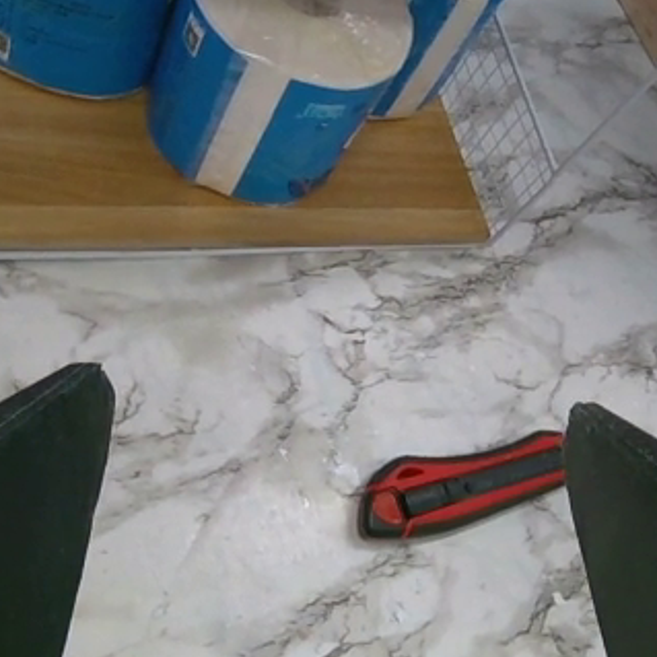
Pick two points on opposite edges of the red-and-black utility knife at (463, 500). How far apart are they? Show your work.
True size ≈ 3.4 cm
Endpoints: (455, 458), (468, 524)
Size in pixels = sqrt((468 - 455)^2 + (524 - 458)^2) = 67 px
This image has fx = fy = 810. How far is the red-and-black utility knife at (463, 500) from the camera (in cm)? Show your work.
Distance = focal length * true size / size in pixels = 810 * 3.4 / 67 = 41.1 cm
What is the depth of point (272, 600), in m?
0.363
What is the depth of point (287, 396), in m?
0.410
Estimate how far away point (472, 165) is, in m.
0.542
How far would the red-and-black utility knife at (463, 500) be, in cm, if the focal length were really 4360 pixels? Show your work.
Distance = focal length * true size / size in pixels = 4360 * 3.4 / 67 = 221.3 cm
